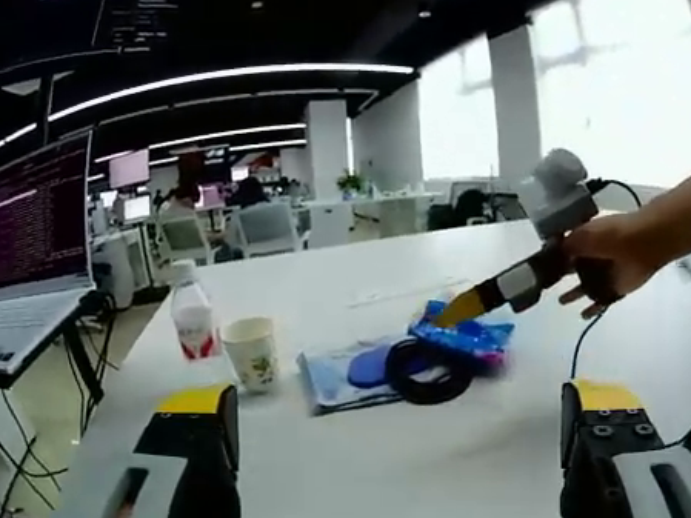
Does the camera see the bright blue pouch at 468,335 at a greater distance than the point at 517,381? yep
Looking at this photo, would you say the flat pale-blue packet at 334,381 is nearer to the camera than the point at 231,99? yep
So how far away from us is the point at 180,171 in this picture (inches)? About 122.4 in from the camera.
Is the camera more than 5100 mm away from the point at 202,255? nope
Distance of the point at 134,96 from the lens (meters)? 3.866 m from the camera.
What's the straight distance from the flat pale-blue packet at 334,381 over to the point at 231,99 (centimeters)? Roughly 571.7 cm in a straight line.
